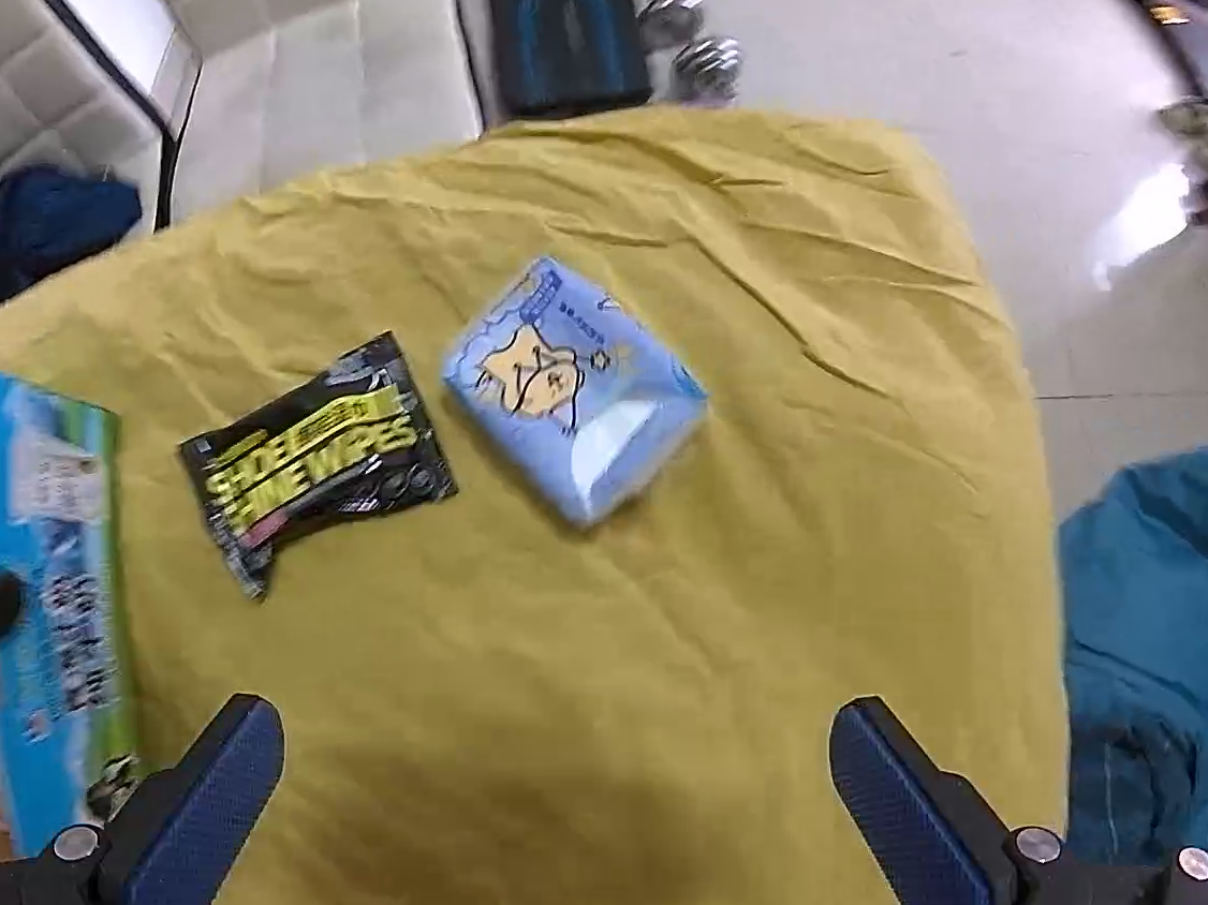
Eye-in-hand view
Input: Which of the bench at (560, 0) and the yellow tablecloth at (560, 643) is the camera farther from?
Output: the bench
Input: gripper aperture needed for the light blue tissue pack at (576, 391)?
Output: 9.8 cm
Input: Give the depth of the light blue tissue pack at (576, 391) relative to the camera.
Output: 25.9 cm
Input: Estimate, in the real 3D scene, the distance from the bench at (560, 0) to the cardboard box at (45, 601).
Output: 129.7 cm
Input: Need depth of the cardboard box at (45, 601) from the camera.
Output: 24.6 cm
